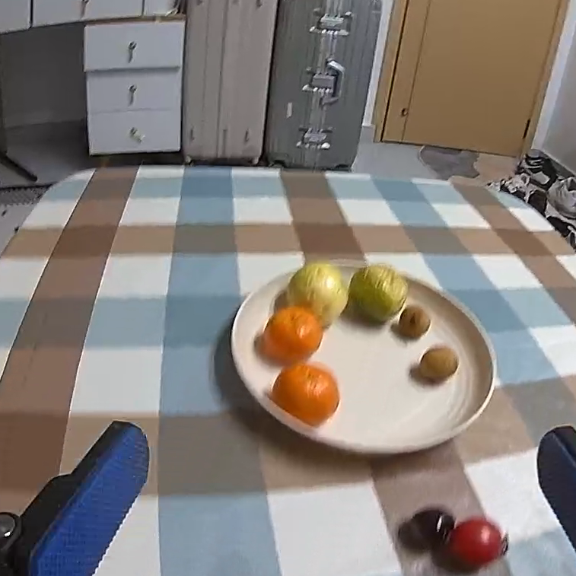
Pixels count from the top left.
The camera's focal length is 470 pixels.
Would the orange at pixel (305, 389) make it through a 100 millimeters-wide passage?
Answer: yes
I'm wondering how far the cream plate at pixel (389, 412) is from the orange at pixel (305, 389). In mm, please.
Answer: about 83 millimeters
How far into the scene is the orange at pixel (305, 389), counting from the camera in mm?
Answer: about 334 millimeters
